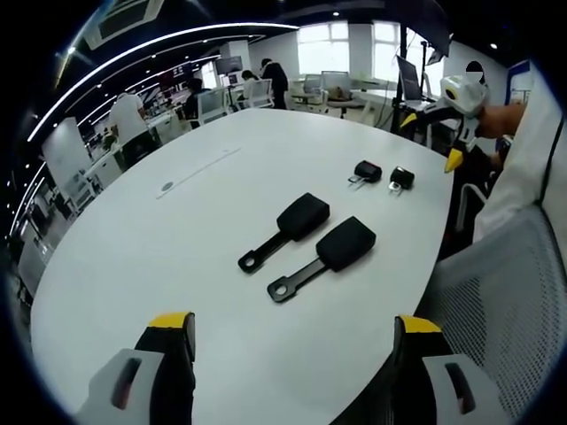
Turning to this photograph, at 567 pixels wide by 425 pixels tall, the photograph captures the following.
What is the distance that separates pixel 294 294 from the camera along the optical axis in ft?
0.705

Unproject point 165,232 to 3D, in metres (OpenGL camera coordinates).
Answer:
(-0.235, -0.013, -0.293)

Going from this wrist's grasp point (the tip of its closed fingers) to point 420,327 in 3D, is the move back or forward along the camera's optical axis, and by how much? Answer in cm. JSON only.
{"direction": "back", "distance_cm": 4.4}

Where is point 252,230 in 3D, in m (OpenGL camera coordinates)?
(-0.061, -0.008, -0.286)

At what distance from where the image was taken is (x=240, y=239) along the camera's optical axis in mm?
274

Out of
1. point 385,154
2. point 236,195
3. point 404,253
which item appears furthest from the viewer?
point 385,154

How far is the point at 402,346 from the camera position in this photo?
0.208 feet

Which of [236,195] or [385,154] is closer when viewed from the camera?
[236,195]

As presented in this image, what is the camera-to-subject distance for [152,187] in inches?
16.14

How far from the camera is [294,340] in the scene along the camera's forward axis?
177 millimetres

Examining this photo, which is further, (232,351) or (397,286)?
(397,286)

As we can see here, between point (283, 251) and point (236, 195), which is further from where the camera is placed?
point (236, 195)

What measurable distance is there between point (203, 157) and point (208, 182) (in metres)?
0.166

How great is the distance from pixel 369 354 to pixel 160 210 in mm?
449

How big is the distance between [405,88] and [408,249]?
35.68 inches

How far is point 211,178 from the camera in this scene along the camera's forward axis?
0.395 m

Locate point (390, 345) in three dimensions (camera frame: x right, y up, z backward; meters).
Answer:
(0.113, -0.138, -0.160)

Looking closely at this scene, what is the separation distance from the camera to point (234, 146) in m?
0.514

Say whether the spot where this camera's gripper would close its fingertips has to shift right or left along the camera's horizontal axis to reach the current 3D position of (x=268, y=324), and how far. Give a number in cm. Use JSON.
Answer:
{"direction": "left", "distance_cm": 2.9}

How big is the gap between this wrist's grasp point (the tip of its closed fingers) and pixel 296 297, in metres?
0.101

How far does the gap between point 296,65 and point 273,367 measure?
488.9 centimetres

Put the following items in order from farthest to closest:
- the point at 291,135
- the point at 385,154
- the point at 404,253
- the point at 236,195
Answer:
the point at 291,135, the point at 385,154, the point at 236,195, the point at 404,253

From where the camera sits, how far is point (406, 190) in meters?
0.333

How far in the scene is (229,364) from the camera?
15.4 cm

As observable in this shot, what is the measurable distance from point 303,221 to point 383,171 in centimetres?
25.4

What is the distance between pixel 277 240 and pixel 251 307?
103 millimetres

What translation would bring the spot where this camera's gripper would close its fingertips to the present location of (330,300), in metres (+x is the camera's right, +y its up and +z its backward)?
(0.044, -0.031, -0.091)
